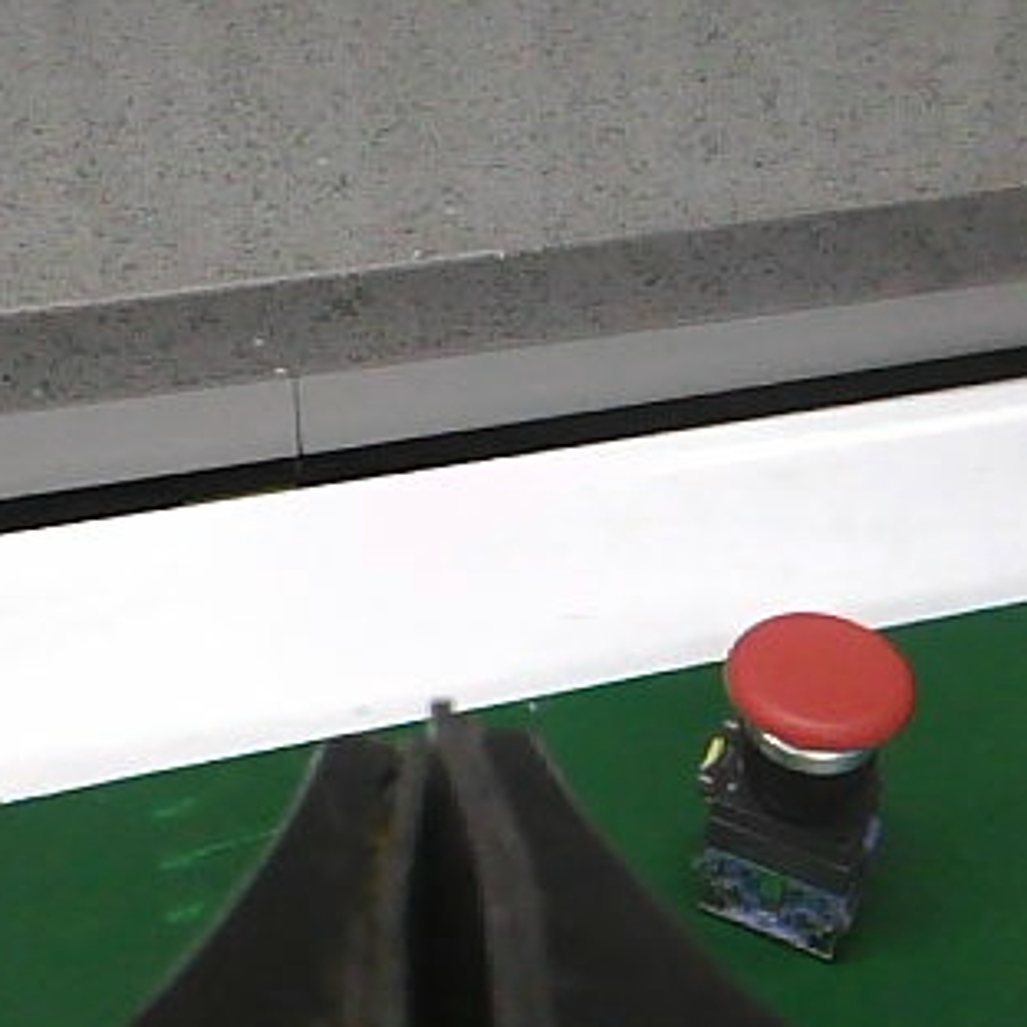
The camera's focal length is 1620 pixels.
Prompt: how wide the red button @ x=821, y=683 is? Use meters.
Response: 0.041 meters

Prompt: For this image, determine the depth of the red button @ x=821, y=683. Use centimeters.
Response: 35.5 centimeters

